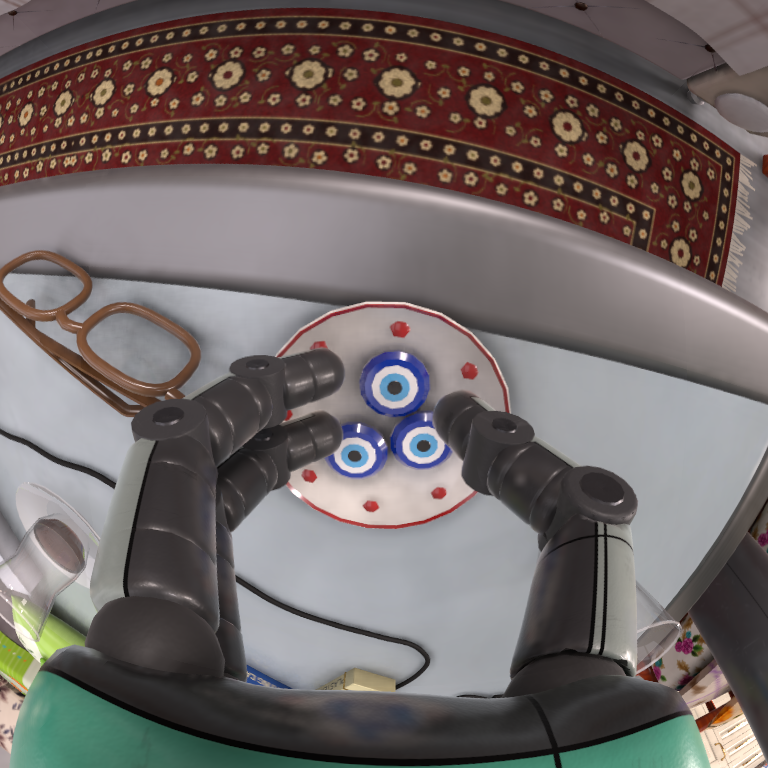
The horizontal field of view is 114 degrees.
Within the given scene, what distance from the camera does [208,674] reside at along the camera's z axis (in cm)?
3.3

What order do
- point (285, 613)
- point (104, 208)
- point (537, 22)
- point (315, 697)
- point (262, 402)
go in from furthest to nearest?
point (537, 22), point (285, 613), point (104, 208), point (262, 402), point (315, 697)

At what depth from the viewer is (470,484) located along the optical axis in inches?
4.20

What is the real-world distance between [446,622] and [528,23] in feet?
2.917

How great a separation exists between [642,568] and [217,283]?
1.013 feet

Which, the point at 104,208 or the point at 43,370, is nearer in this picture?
the point at 104,208

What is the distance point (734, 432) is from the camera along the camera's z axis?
167 mm

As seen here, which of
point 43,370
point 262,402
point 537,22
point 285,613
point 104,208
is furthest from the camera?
point 537,22

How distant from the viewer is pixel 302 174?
5.26 inches

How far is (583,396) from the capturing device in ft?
0.527

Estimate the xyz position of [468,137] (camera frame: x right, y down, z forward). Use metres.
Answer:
(0.143, -0.416, 0.549)

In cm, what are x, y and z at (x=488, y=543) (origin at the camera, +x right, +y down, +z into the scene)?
(5.7, 8.7, 19.2)

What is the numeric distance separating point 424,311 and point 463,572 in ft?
0.503

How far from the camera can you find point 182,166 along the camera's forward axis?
133 mm

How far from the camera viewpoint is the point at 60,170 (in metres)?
0.546

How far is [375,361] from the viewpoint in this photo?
14.7 cm

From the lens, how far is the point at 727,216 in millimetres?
553

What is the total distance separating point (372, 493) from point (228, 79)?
2.438 ft

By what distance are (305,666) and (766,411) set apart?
0.386 m

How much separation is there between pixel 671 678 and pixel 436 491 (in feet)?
3.332

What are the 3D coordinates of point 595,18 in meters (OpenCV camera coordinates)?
(0.323, -0.558, 0.332)

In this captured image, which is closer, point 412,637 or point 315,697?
point 315,697
